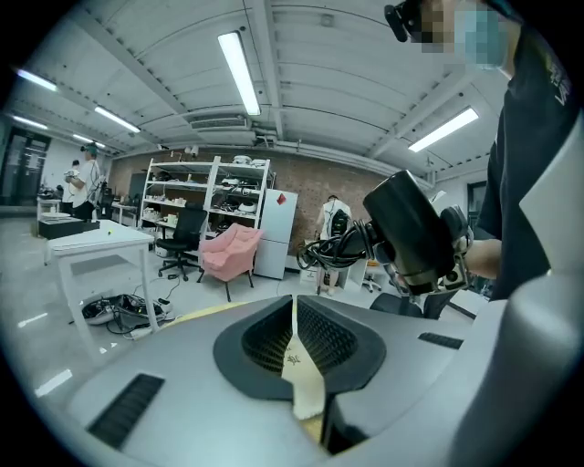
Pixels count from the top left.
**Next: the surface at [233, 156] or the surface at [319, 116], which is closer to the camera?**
The surface at [319, 116].

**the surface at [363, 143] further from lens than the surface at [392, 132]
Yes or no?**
Yes.

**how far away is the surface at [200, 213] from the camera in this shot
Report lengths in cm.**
218 cm.

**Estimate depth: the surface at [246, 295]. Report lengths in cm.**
178 cm.

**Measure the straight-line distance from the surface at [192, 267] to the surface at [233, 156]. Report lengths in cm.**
267 cm.

